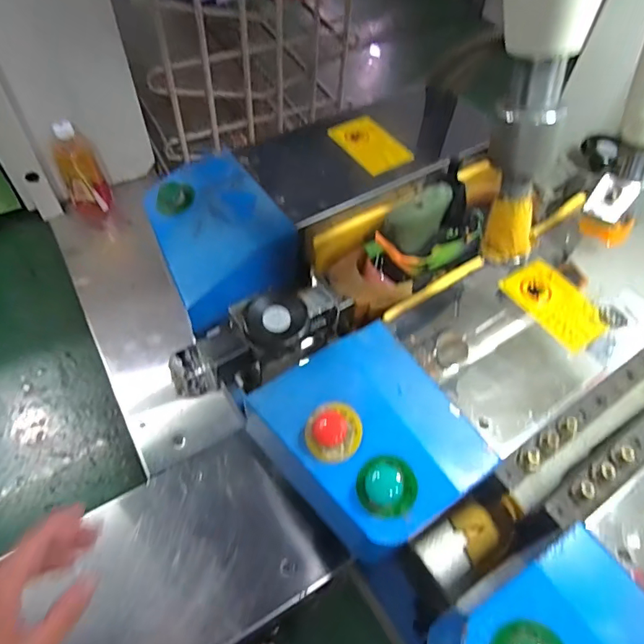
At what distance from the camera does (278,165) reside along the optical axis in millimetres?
694

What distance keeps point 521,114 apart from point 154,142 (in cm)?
117.8

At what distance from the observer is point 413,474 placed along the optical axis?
1.510 feet

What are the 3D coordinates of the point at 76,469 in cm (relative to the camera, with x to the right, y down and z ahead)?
(-36.2, 21.7, 70.7)

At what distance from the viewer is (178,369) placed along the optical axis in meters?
0.525

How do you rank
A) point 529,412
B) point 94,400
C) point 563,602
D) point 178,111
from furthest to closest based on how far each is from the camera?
point 178,111 > point 94,400 > point 529,412 > point 563,602

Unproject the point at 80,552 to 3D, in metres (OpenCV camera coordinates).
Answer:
(-0.207, 0.197, 0.410)

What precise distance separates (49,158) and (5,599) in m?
0.773

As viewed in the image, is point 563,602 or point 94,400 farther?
point 94,400

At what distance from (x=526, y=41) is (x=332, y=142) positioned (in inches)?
16.12

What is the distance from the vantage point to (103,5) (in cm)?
77.1

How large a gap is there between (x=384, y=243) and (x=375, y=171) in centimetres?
16.1

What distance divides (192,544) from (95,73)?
782mm

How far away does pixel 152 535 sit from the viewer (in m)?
0.633

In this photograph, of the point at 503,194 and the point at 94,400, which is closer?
the point at 503,194

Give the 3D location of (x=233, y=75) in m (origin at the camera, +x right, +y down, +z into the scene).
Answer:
(-0.263, -0.729, 1.418)

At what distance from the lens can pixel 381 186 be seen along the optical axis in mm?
680

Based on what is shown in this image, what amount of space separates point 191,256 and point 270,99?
3.075 feet

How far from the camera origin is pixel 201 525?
64.6cm

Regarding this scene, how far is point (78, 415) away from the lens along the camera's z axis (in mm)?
753

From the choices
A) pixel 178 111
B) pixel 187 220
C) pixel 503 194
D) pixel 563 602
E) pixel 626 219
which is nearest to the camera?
pixel 563 602

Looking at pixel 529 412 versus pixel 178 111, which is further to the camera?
pixel 178 111

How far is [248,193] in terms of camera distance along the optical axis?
658mm
